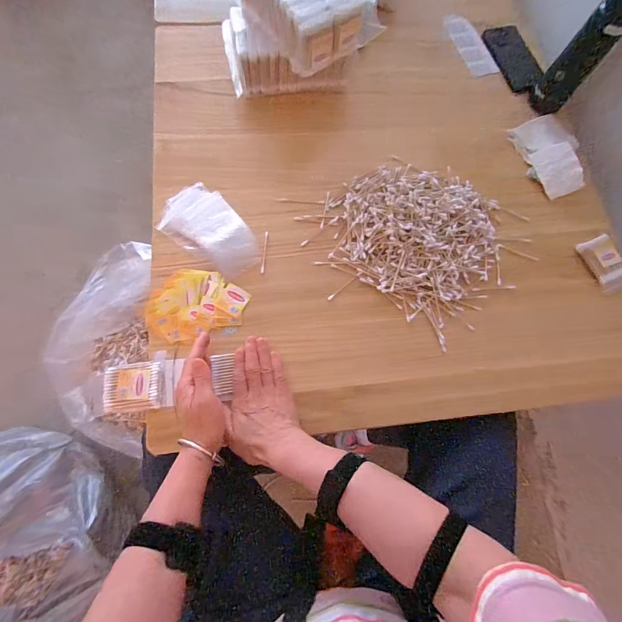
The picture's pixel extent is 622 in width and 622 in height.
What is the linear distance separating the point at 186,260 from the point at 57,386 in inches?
20.26

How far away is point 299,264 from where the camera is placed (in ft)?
1.66

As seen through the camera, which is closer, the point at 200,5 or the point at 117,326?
the point at 200,5

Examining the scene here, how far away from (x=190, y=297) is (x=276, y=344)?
139mm

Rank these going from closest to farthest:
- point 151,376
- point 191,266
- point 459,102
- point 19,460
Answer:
point 151,376
point 191,266
point 459,102
point 19,460

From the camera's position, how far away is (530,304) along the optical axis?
48.1 centimetres

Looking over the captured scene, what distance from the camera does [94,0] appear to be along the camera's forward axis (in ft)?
4.58

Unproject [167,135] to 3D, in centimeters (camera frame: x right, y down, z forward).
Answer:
(-23.7, -29.0, 55.5)

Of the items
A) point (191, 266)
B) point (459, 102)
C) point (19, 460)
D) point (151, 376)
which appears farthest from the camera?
point (19, 460)

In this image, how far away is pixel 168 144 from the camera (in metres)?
0.55

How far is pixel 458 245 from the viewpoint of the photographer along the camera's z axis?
50.4 centimetres

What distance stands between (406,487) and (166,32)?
2.636 ft

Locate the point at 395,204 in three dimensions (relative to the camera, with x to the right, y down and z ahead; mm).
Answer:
(127, -159, 504)

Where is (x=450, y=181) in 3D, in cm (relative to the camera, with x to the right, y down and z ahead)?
(22.8, -21.0, 54.7)

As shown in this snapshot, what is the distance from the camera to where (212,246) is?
49.5 cm

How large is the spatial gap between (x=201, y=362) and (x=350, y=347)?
207 millimetres

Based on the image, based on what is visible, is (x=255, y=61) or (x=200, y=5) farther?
(x=200, y=5)

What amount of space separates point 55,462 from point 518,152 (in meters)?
1.09

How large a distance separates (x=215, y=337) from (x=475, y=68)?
26.40 inches

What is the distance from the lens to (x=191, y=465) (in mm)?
358

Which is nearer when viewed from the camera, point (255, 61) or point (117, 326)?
point (255, 61)

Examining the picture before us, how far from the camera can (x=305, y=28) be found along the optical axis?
1.512 feet

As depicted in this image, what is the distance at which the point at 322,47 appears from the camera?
49.4 cm
